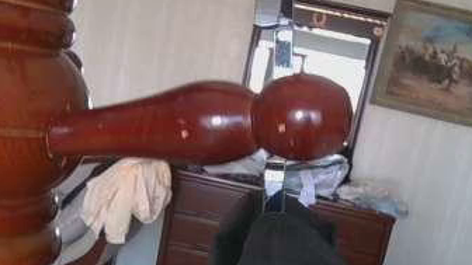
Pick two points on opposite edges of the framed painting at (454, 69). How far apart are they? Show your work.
True span ≈ 60.7 cm
Edge pixels: (443, 120), (468, 12)
Apparent span = sqrt((468 - 443)^2 + (120 - 12)^2) = 111 px
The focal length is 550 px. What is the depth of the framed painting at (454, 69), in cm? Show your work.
Distance from the camera = focal length * true span / apparent span = 550 * 60.7 / 111 = 300.8 cm
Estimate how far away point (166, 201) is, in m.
2.683
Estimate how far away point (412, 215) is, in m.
3.294
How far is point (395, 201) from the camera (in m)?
2.847
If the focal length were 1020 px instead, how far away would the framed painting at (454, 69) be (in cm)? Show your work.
Distance from the camera = focal length * true span / apparent span = 1020 * 60.7 / 111 = 557.8 cm
